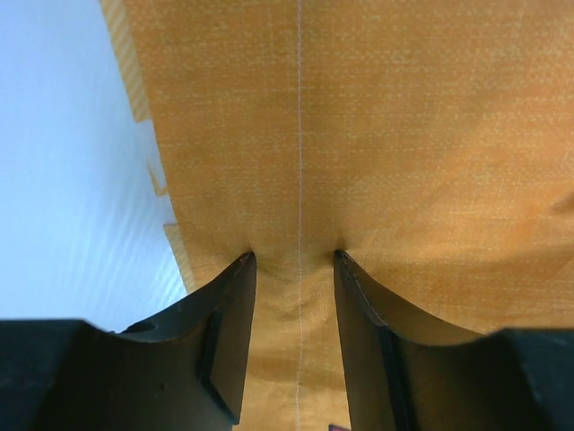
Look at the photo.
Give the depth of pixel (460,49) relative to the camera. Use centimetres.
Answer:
Its depth is about 10.0 centimetres.
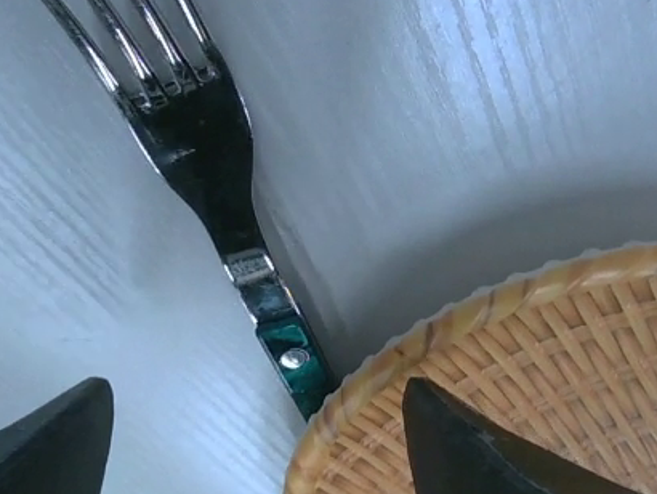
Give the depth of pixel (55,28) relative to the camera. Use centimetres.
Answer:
Its depth is about 11.7 centimetres.
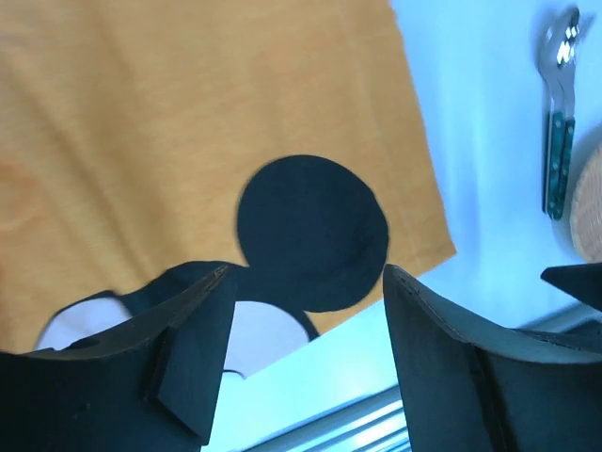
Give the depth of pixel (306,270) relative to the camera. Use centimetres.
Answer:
Its depth is about 34.1 centimetres.
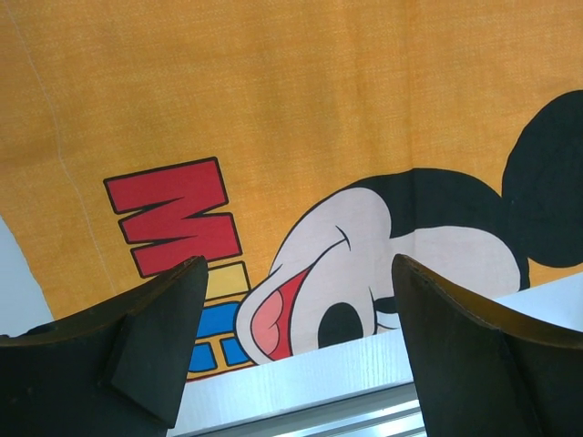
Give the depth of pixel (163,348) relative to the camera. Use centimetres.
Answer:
Its depth is about 10.4 centimetres.
